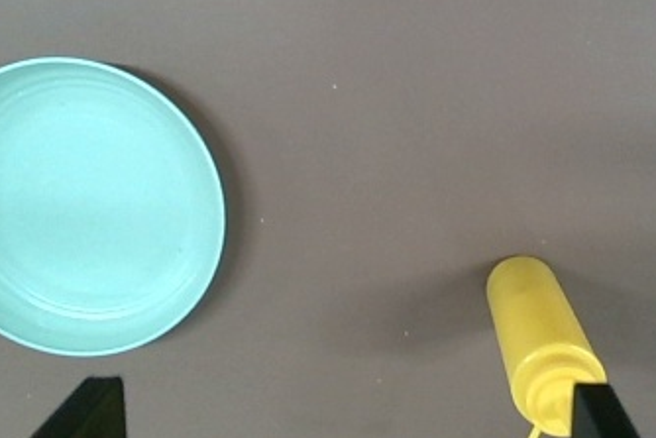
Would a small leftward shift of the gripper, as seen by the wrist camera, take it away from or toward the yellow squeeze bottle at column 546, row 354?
away from
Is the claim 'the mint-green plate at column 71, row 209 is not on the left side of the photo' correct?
no
